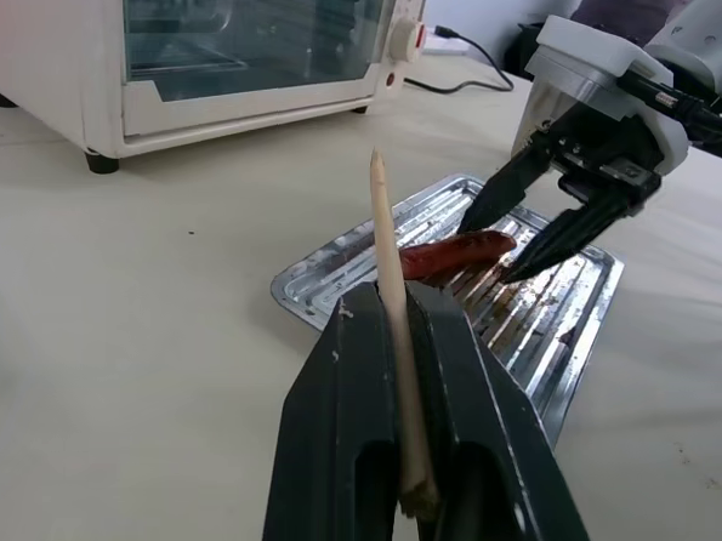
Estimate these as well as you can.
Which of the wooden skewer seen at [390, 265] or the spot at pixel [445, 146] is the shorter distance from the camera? the wooden skewer seen at [390, 265]
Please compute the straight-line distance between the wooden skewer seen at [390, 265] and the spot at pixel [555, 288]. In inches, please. about 8.9 inches
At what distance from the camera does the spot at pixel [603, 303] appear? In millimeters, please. about 287 millimeters
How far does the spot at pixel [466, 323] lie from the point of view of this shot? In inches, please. about 3.0 inches
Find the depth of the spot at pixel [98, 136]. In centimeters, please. about 27.9 centimeters
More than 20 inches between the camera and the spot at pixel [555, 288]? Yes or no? no
